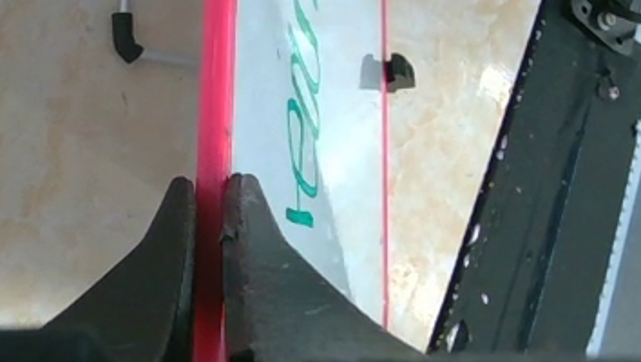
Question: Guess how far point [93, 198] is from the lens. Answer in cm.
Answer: 36.9 centimeters, roughly.

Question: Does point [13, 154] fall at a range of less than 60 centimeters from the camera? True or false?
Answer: True

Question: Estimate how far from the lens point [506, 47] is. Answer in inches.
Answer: Roughly 21.7 inches.

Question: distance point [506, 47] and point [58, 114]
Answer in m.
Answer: I get 0.321 meters.

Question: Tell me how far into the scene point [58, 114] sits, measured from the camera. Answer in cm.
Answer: Point [58, 114] sits about 36.2 centimeters away.

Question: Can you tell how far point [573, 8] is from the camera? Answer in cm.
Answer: Maybe 58.2 centimeters.

